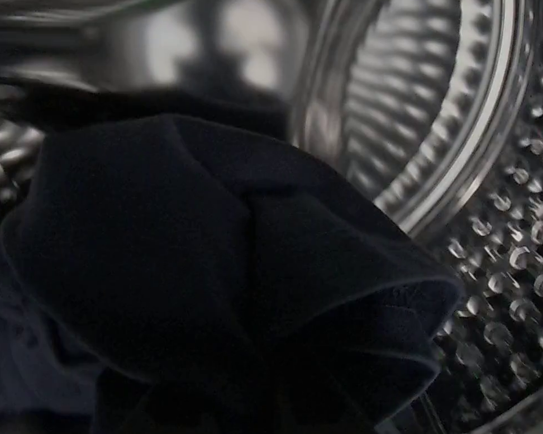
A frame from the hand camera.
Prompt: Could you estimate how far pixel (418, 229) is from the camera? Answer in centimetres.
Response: 27.0 centimetres from the camera.

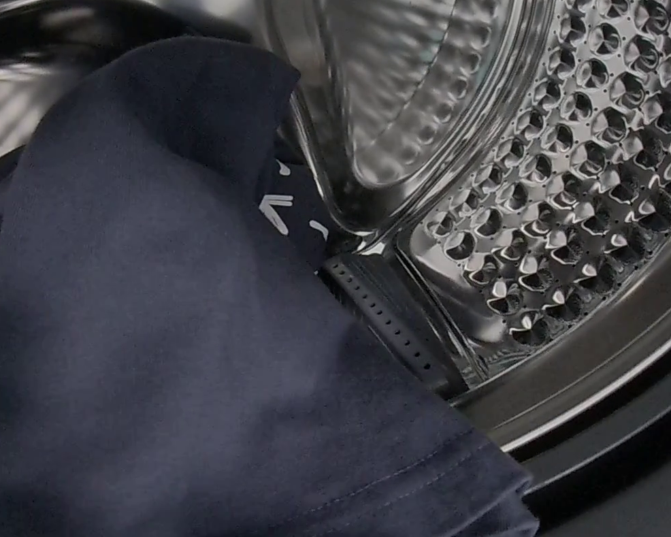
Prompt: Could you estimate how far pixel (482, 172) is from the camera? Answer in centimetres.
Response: 29.2 centimetres from the camera.

